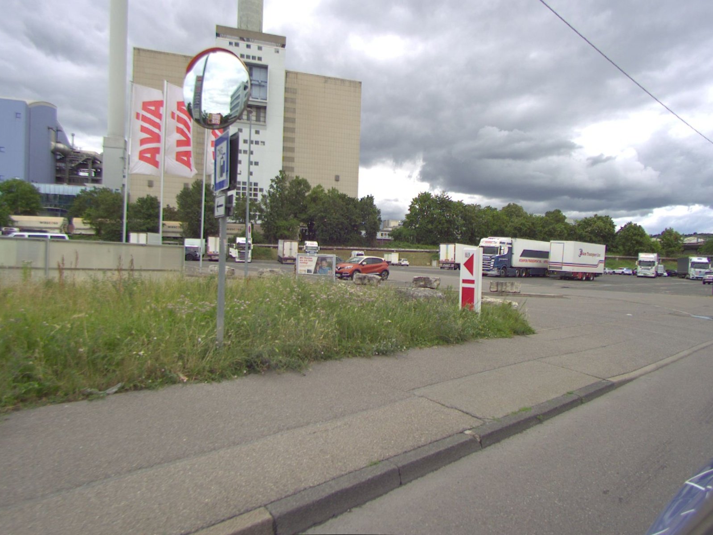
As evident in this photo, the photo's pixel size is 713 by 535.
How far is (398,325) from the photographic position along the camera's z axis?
6597mm

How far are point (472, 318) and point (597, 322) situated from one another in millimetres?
5645

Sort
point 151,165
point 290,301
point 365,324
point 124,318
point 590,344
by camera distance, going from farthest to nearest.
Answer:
point 151,165 → point 590,344 → point 290,301 → point 365,324 → point 124,318

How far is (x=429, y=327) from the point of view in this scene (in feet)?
23.1

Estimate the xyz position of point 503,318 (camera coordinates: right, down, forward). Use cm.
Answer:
(282, 93, 858)

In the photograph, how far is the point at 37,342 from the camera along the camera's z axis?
4.20 metres

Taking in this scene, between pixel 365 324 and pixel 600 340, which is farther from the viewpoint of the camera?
pixel 600 340

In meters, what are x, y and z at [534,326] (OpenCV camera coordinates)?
(3.67, 1.16, 9.22)

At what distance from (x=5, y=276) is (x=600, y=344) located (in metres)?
9.55

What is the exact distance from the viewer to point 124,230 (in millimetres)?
24351

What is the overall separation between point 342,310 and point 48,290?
4875mm

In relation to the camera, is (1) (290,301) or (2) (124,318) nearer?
(2) (124,318)

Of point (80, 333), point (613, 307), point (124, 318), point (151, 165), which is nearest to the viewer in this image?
point (80, 333)

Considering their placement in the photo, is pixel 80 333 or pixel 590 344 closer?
pixel 80 333

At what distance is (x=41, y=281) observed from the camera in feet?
25.4

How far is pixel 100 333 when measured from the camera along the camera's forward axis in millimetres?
4639

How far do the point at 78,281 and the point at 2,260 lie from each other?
125 centimetres

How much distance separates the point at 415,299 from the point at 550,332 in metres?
3.25

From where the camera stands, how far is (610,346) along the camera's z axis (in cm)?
794

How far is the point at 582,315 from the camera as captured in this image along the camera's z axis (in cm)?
1255

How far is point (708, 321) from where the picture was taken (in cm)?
1277

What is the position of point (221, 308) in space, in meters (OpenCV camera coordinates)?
(-1.83, 0.53, 5.92)

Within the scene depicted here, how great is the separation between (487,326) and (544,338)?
1.15 meters
